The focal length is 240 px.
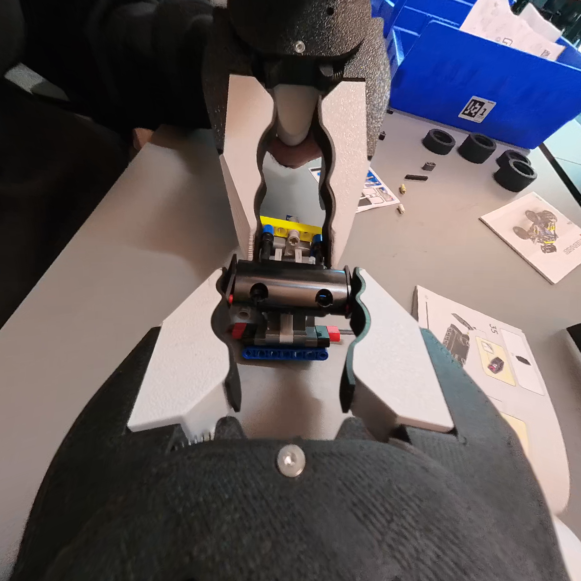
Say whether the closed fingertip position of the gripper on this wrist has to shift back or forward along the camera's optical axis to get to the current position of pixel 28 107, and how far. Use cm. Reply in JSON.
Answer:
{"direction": "forward", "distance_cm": 5.3}

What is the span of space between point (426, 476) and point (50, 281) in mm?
231

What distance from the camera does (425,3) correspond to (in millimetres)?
429

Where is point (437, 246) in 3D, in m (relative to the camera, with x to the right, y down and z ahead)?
(0.157, -0.047, 0.260)

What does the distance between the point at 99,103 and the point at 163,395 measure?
349mm

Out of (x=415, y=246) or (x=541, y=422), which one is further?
(x=415, y=246)

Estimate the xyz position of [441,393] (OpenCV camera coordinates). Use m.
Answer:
(0.042, 0.028, 0.067)

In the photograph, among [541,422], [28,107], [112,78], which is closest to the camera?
[541,422]

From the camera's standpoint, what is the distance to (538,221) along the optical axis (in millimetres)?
312

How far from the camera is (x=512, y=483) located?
0.050 metres

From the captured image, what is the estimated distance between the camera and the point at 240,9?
122mm

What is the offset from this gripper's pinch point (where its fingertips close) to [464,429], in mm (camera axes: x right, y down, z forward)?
(42, 48, -94)

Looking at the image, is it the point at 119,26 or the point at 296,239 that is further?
the point at 119,26

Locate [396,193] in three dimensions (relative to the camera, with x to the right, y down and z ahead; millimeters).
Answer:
(128, -117, 293)

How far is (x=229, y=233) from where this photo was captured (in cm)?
21.8

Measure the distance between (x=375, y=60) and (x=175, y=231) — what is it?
179 mm

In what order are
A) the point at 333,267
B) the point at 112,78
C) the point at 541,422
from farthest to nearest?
the point at 112,78
the point at 541,422
the point at 333,267

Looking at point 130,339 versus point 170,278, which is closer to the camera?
point 130,339

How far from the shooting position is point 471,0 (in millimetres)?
525

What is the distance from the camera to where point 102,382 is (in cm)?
14.6

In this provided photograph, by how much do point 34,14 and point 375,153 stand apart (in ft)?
1.172

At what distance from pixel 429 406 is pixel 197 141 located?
12.54 inches

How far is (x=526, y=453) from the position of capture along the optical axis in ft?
0.511

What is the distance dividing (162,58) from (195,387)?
0.949 ft

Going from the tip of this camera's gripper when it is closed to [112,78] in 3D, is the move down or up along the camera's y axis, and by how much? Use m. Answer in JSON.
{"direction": "up", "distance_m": 0.196}

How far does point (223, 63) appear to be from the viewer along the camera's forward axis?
0.127 metres

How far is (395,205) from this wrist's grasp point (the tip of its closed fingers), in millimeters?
195
